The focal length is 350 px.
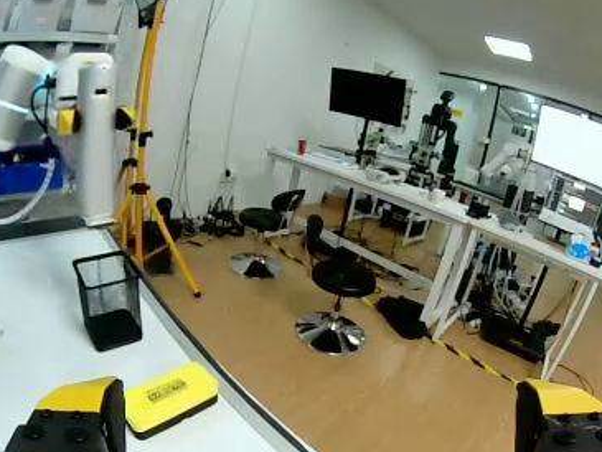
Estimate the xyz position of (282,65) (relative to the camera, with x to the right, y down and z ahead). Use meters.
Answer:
(-0.186, -1.526, 3.058)

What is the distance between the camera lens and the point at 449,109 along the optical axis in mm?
3622

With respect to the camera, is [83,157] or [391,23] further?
[391,23]

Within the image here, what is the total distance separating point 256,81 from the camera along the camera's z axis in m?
2.920

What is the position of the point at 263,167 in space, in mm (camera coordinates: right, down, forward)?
(-368, -565, 3318)

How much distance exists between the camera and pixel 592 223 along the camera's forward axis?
4.836 feet

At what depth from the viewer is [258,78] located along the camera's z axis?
291.7 centimetres

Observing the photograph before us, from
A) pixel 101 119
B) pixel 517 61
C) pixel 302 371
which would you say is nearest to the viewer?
pixel 101 119

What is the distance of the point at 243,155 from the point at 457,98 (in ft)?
13.354

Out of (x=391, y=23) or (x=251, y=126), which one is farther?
(x=391, y=23)

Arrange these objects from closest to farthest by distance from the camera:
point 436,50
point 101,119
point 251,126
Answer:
point 101,119, point 251,126, point 436,50

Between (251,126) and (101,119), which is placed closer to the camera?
(101,119)

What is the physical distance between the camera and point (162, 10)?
145.4 centimetres

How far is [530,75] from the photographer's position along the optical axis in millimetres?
4234

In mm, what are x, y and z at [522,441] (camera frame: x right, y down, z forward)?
(69, 68, 77)

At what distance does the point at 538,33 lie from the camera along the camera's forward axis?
2.757 metres

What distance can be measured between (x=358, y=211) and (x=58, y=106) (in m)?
3.795

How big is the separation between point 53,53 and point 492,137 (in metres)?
5.752

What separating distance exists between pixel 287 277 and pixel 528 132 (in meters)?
4.581

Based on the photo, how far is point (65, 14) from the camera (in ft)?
4.076

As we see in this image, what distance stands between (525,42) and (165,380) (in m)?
4.688

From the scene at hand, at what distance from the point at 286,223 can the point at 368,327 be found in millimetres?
838

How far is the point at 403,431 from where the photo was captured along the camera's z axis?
1.191m
